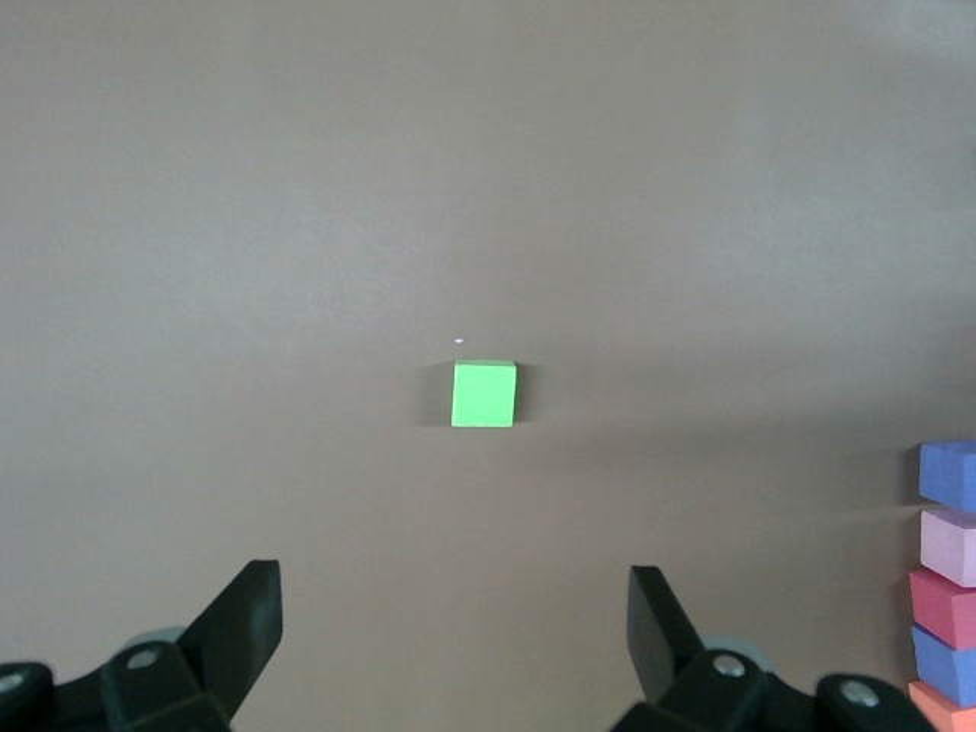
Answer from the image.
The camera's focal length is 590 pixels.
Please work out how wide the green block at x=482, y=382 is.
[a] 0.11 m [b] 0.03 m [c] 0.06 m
c
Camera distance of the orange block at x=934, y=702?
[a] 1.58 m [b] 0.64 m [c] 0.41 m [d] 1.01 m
b
